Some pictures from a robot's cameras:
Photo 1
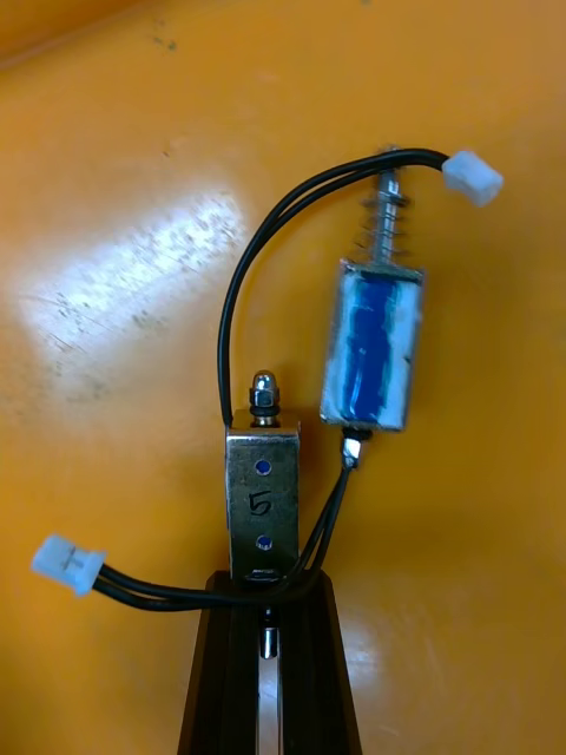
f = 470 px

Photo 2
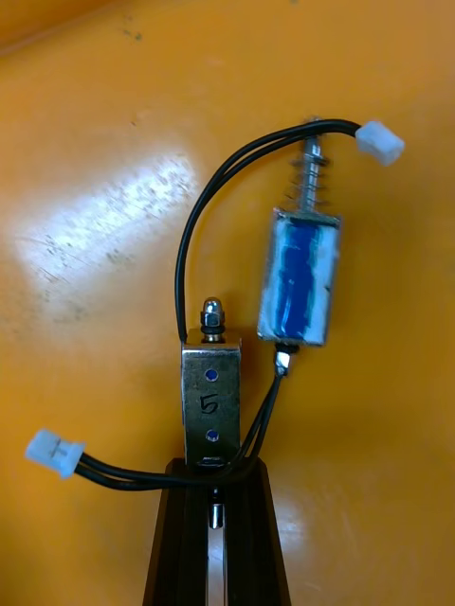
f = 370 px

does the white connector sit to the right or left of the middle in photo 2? left
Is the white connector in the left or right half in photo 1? left
